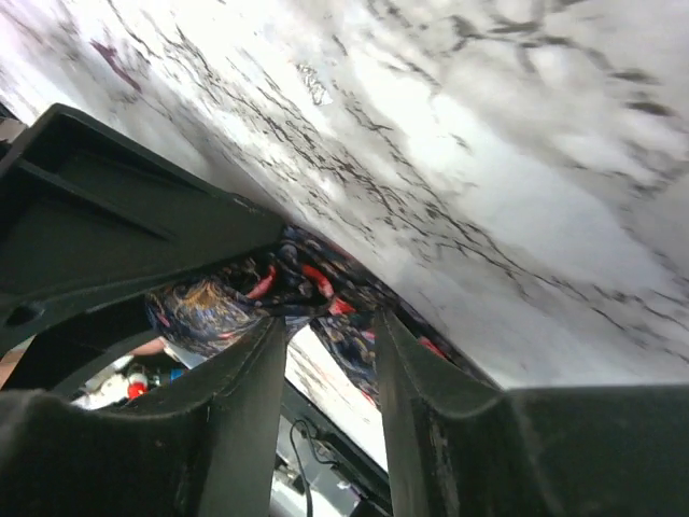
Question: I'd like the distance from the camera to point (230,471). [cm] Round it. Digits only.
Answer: 8

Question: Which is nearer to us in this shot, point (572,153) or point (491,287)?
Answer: point (572,153)

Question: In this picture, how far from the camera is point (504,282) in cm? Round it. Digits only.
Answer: 11

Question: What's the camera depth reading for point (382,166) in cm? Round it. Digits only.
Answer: 11

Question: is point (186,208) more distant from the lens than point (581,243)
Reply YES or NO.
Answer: YES

